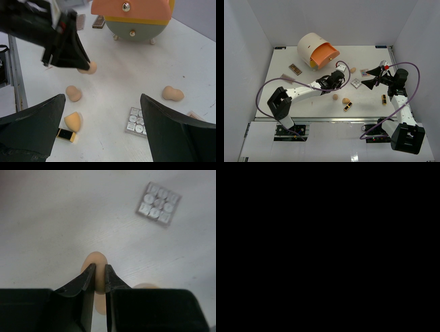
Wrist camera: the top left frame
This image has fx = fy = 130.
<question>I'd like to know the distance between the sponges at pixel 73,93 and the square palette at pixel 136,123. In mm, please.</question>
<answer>194 mm.</answer>
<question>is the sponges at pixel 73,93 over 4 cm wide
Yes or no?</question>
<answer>Yes.</answer>
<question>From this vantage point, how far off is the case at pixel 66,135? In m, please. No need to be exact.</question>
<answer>0.33 m.</answer>
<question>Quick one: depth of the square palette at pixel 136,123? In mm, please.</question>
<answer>345 mm.</answer>
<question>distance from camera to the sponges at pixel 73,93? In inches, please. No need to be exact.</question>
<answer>15 in.</answer>
